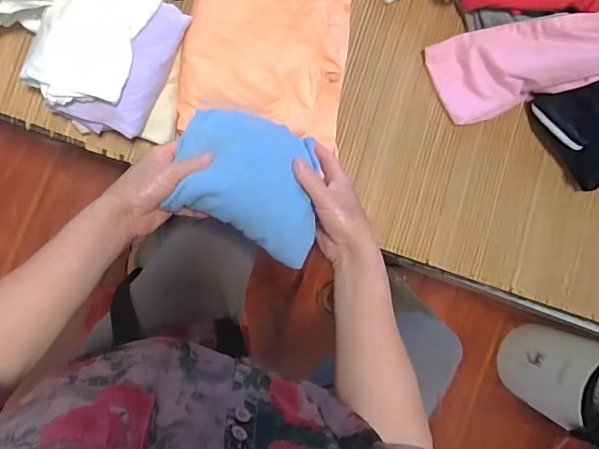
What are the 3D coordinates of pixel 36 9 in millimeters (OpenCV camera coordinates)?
(-335, -274, 521)

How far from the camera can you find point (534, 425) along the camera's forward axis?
1.27m

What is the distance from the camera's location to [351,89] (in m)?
0.69

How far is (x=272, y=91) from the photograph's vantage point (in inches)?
24.40

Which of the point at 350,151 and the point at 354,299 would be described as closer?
the point at 354,299

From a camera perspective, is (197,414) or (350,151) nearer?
(197,414)

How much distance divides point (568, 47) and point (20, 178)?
3.488ft

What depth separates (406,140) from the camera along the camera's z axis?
0.72m

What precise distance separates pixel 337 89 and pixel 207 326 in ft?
1.28

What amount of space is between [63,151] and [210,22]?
606 millimetres

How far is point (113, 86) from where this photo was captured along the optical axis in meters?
0.53

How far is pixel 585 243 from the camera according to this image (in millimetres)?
814

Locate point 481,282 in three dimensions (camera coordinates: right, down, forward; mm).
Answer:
(280, 88, 771)

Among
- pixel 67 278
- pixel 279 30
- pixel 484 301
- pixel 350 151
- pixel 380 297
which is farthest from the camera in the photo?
pixel 484 301

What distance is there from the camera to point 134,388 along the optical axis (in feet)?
1.03

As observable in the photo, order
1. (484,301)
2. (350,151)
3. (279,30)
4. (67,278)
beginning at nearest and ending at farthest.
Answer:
(67,278), (279,30), (350,151), (484,301)

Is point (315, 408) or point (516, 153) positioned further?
point (516, 153)

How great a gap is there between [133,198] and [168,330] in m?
0.18

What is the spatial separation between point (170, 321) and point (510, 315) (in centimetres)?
96.8

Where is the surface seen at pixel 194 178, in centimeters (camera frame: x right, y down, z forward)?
(-10.8, -4.7, 44.9)

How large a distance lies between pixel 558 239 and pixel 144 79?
0.70m

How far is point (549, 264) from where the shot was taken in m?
0.80

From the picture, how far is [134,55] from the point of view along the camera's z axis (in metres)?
0.53
